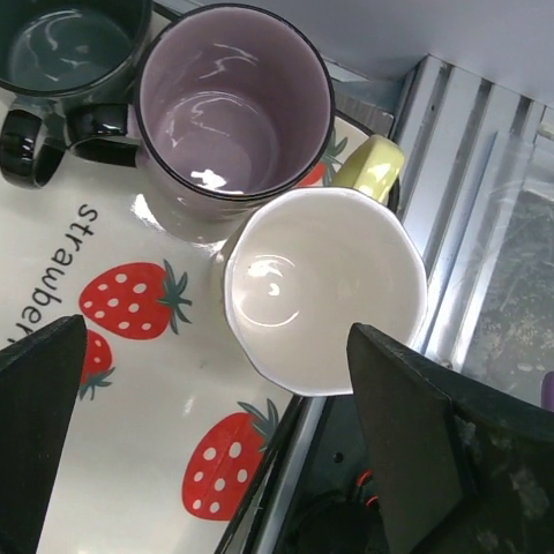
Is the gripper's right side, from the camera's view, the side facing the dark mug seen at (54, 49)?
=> No.
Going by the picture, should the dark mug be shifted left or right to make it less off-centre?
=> Right.
